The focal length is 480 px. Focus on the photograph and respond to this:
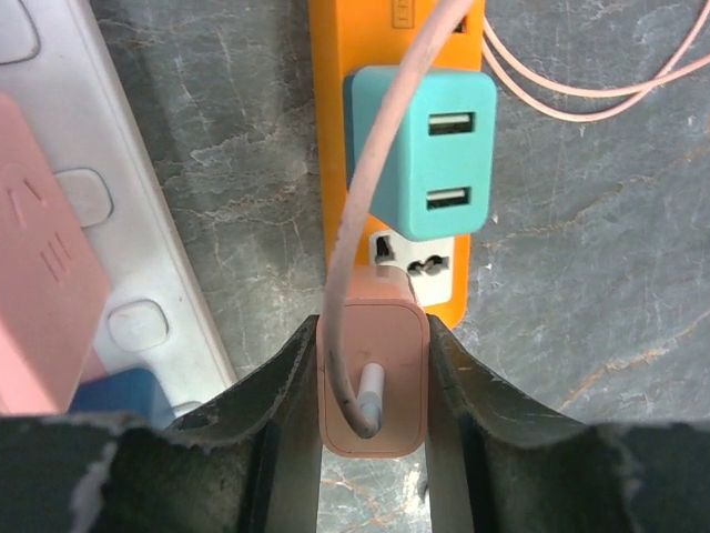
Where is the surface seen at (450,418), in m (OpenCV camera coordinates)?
(0.018, 0.028, 0.087)

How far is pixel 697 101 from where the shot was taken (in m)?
0.235

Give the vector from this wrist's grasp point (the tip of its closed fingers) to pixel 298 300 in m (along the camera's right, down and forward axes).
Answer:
(-0.029, -0.005, 0.051)

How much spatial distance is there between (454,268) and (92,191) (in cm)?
12.2

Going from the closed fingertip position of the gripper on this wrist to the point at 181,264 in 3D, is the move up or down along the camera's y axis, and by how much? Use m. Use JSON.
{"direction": "up", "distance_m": 0.020}

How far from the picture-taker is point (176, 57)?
153 mm

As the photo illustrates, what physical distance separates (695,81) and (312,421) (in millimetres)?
250

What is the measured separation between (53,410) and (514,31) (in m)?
0.195

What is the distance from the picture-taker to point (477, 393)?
0.087 m

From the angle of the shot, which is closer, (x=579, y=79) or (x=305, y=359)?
(x=305, y=359)

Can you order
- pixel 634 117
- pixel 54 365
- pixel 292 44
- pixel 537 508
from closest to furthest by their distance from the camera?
1. pixel 537 508
2. pixel 54 365
3. pixel 292 44
4. pixel 634 117

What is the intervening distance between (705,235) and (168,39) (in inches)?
11.91

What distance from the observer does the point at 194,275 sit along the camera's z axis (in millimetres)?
167

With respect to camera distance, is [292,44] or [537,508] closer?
[537,508]

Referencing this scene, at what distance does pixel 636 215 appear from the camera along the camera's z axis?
25.0 centimetres

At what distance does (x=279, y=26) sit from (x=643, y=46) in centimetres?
16.7

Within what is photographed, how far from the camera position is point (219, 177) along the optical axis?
171mm

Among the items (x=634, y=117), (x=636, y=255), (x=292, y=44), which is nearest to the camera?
(x=292, y=44)

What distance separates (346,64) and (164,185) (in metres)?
0.075

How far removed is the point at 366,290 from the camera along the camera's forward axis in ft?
0.403

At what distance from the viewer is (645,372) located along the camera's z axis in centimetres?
30.8

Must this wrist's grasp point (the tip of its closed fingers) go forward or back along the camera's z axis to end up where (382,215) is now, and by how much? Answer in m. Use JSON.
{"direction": "back", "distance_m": 0.021}

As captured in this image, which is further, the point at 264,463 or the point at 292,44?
the point at 292,44

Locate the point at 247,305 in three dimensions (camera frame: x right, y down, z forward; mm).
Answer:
(-42, 16, 193)

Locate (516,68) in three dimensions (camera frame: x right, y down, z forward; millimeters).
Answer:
(66, -81, 193)

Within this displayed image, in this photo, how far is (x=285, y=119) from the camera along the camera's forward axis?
0.171 meters

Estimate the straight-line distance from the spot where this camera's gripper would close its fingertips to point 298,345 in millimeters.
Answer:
37
